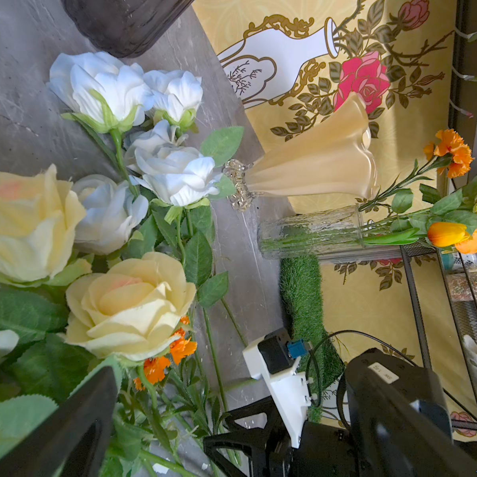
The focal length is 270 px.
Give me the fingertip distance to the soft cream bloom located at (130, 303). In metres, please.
About 0.086 metres.
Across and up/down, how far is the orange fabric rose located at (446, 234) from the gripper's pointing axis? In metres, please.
0.296 metres right, then 0.082 metres down.
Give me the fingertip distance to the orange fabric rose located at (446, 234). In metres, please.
About 0.405 metres.
